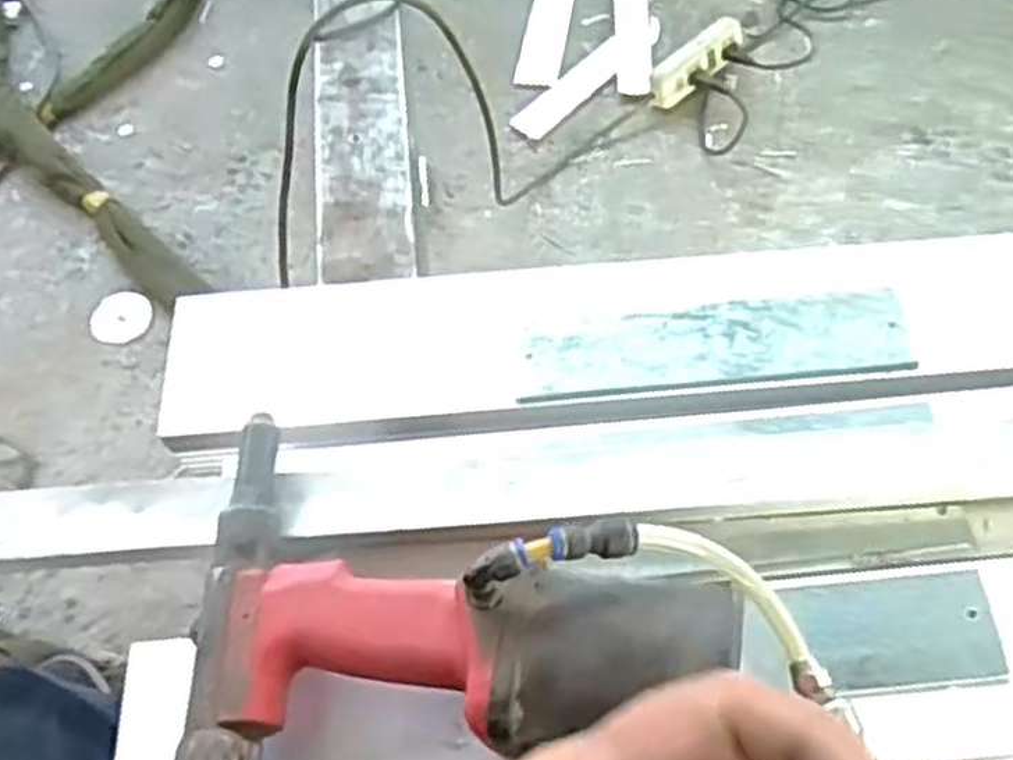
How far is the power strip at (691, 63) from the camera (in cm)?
143.5
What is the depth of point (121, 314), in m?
1.267
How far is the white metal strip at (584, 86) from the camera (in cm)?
146.0
